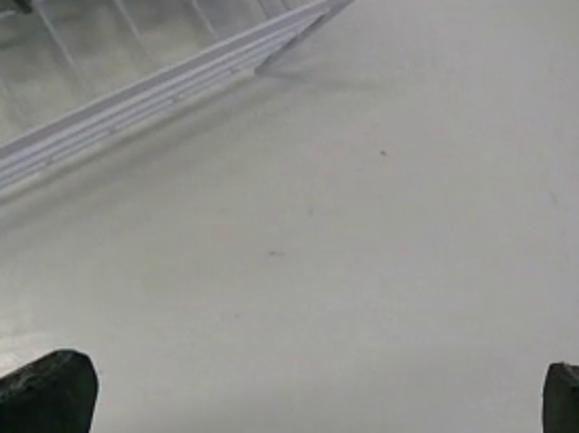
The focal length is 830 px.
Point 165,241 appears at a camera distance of 37.2 cm.
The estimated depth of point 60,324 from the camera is 34.9 cm.
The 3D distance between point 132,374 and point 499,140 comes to 22.6 cm.
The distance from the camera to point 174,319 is 36.4 cm.
